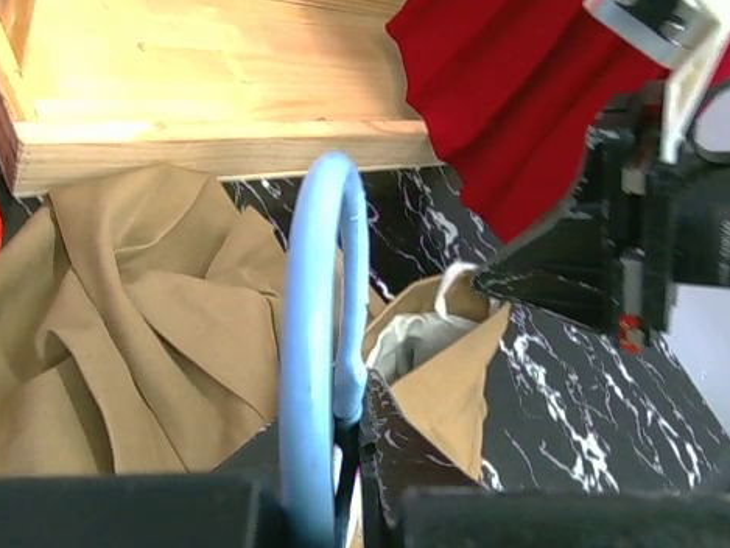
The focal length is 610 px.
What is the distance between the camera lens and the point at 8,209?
1.242 ft

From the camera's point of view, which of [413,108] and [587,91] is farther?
[413,108]

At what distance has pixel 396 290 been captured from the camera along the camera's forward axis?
0.527m

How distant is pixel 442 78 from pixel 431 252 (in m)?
0.176

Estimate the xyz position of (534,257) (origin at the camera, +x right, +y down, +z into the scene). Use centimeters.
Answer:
(8.2, -0.8, 29.5)

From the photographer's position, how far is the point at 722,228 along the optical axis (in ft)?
0.761

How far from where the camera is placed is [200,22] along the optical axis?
0.565 m

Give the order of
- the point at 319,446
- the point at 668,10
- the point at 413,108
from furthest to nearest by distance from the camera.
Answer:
the point at 413,108
the point at 668,10
the point at 319,446

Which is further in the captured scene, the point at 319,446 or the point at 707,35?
the point at 707,35

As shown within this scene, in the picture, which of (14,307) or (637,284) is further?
(14,307)

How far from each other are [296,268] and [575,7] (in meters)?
0.519

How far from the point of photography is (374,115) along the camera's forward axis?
0.639m

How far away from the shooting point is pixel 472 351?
1.109ft

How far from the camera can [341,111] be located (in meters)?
0.612

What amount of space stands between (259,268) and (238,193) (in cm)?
8.7

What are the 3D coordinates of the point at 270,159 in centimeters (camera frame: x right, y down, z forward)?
(-7.7, -9.2, 49.5)

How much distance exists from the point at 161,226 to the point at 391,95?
35.7 centimetres

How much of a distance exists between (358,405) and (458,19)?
0.563m

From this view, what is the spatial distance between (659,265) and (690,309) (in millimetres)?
591

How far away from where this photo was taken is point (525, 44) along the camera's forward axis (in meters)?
0.536

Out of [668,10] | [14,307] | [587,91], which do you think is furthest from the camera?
[587,91]

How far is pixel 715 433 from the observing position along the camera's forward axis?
68.9cm

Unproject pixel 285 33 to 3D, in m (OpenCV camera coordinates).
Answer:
(-0.081, -0.245, 0.628)
